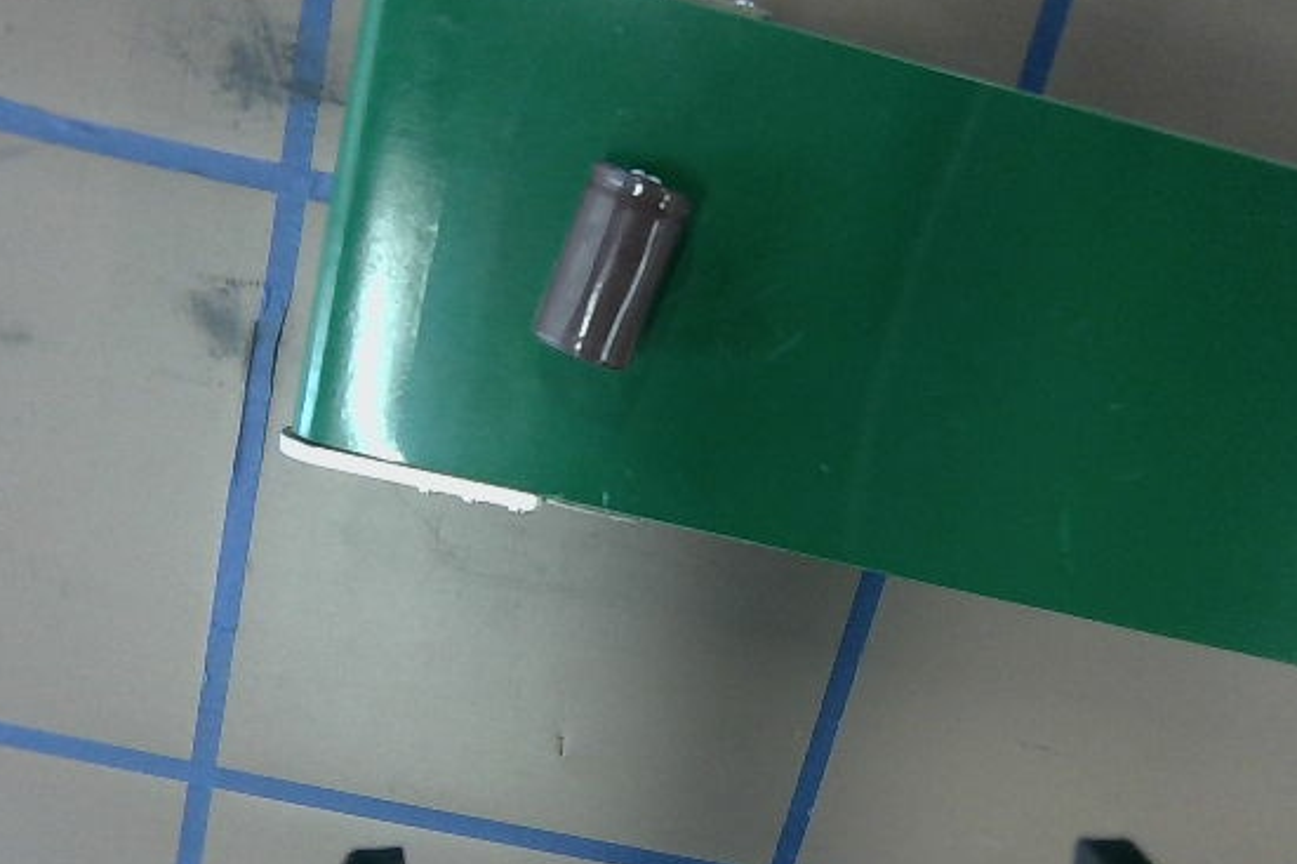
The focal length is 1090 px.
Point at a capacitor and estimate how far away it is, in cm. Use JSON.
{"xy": [613, 262], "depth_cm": 30.0}
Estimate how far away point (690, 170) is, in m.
0.32
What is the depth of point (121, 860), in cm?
44.8
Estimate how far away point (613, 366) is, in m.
0.31
